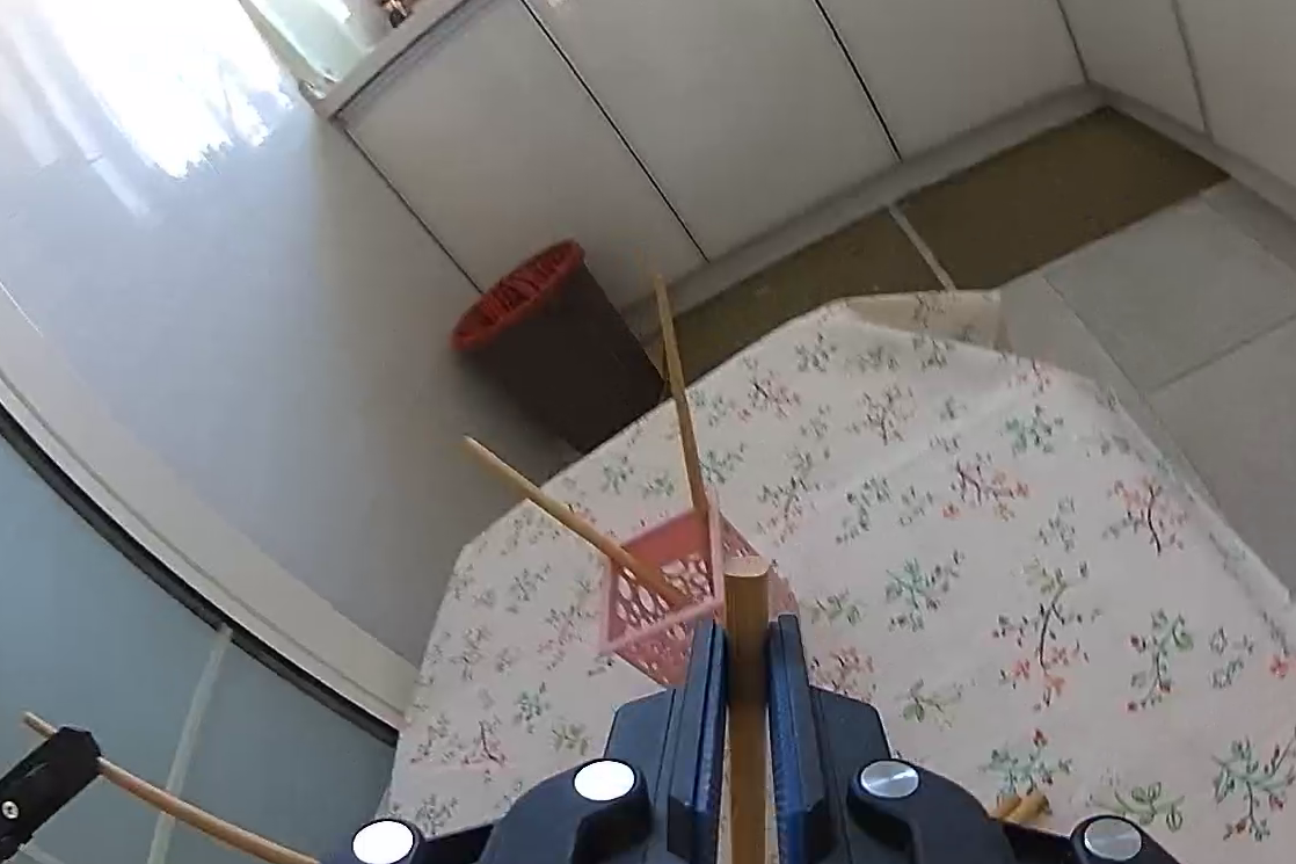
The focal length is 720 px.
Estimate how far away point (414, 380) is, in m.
1.013
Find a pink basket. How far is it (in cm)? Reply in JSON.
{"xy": [646, 630], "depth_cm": 34.5}
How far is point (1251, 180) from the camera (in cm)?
77.9
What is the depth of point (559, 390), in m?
1.124
